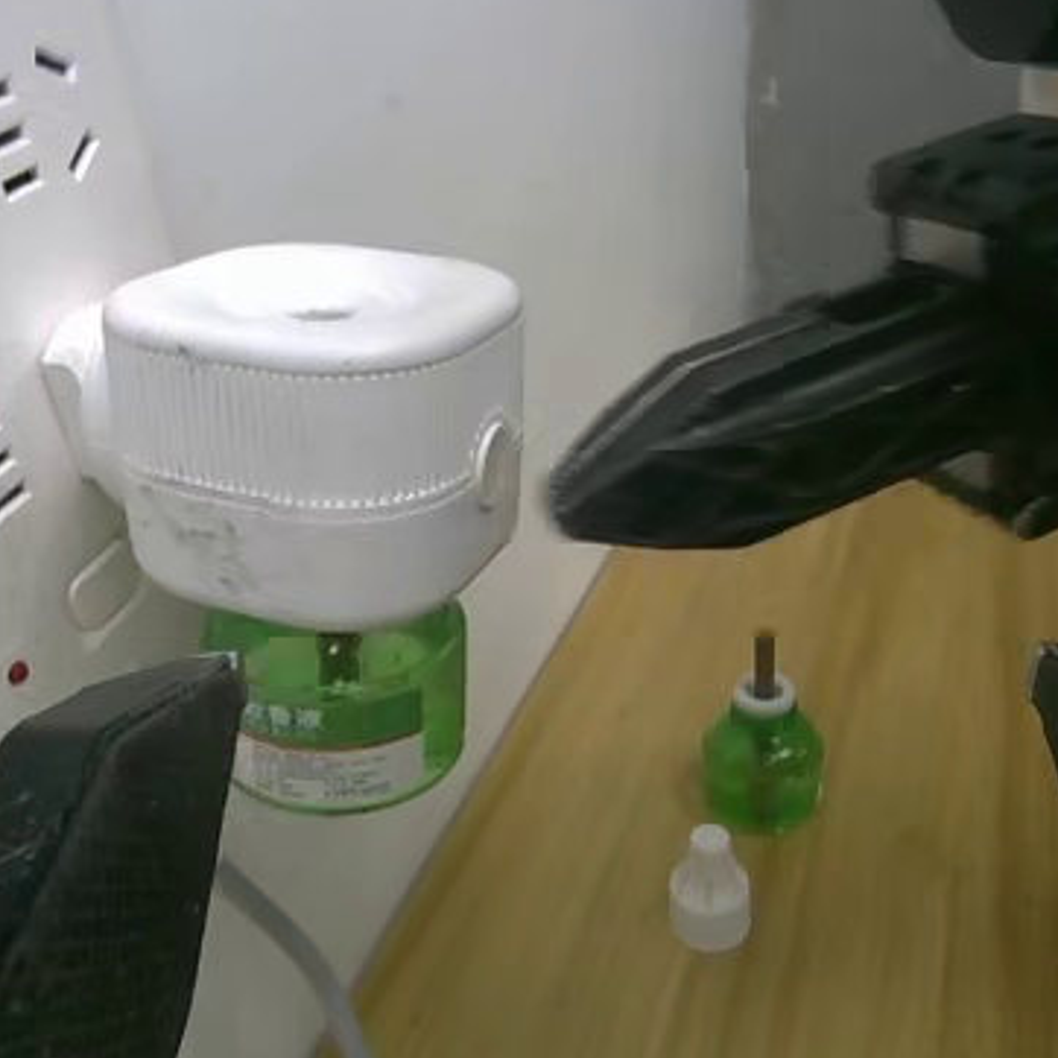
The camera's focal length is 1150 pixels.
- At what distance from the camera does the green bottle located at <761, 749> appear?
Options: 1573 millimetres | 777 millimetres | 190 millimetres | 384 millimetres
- 384 millimetres
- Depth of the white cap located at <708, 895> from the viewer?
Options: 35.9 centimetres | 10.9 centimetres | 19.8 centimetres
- 35.9 centimetres
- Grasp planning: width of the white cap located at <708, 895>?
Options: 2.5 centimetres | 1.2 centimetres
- 2.5 centimetres
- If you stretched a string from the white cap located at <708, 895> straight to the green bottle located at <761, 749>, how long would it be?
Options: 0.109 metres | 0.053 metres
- 0.053 metres
